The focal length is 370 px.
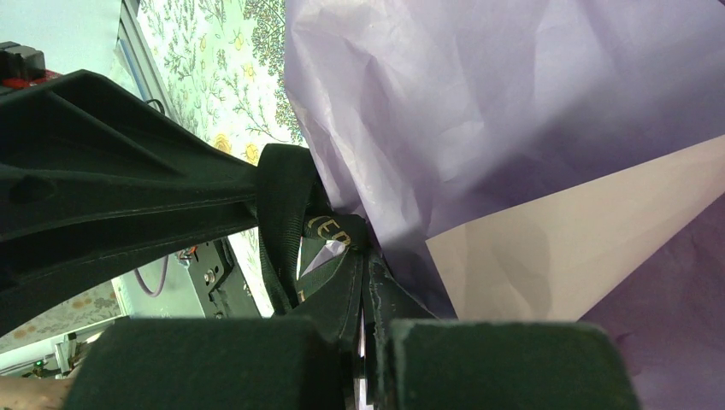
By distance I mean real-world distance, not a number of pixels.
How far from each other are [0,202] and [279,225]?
7.8cm

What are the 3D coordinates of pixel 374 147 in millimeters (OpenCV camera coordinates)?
(2, -17, 99)

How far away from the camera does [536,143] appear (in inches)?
4.12

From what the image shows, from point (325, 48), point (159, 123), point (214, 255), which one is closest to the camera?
point (325, 48)

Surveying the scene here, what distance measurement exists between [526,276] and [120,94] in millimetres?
158

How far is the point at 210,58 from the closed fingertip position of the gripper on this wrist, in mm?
291

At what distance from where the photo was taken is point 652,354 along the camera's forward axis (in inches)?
5.30

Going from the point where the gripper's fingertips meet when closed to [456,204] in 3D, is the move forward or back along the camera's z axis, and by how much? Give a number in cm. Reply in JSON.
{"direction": "back", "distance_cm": 3.9}

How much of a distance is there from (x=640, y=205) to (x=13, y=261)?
0.18 meters

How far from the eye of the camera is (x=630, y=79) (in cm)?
10.6

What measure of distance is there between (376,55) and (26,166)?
0.363 ft

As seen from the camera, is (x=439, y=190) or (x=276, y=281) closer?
(x=439, y=190)

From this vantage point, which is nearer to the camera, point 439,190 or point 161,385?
point 161,385

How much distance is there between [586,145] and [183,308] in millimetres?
524

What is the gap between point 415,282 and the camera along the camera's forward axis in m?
0.12

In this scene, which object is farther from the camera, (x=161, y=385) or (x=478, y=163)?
(x=478, y=163)

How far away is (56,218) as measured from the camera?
0.341 ft

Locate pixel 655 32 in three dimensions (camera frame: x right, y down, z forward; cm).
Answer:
(8.3, -5.1, 10.5)

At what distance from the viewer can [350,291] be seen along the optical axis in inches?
3.71

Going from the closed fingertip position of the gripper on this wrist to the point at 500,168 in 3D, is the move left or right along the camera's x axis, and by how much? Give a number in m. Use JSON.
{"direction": "right", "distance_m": 0.040}

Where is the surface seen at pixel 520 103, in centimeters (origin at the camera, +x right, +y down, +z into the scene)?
(4.1, -2.8, 9.9)

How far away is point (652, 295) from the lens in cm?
12.8

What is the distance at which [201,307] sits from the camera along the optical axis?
1.485 ft

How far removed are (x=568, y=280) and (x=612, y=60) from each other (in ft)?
0.21

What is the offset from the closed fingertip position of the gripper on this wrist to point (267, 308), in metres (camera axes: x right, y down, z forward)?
(-0.091, 0.074, 0.194)

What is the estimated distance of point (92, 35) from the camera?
1.670 ft

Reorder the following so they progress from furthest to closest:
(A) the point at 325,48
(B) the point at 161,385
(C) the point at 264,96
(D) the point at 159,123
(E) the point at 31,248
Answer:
(C) the point at 264,96
(D) the point at 159,123
(E) the point at 31,248
(A) the point at 325,48
(B) the point at 161,385
